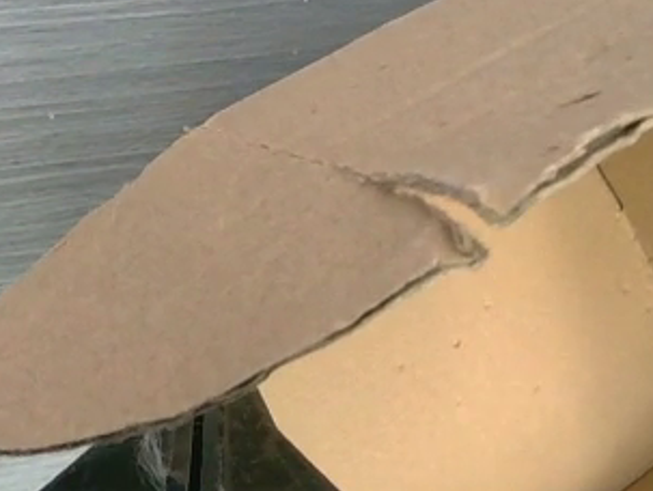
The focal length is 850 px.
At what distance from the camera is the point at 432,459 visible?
1.259 ft

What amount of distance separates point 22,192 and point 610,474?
0.300m

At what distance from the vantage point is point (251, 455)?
0.098 m

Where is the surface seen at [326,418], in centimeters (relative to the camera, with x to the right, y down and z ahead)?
(-0.1, 7.5, 36.8)

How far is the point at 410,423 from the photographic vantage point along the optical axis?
38.2cm

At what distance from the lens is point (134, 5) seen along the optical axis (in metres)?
0.371

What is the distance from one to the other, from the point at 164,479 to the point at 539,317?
34.1 centimetres

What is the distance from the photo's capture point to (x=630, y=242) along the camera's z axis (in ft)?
1.414

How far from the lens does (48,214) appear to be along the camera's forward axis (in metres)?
0.352

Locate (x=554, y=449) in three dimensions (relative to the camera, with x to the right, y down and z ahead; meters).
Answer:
(0.104, 0.095, 0.406)

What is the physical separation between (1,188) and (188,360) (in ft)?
0.936

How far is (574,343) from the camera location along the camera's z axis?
0.416 m

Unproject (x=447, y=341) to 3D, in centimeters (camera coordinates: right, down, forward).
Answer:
(5.3, 4.3, 39.2)

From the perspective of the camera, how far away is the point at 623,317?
0.426 meters

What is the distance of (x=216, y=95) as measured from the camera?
0.380m
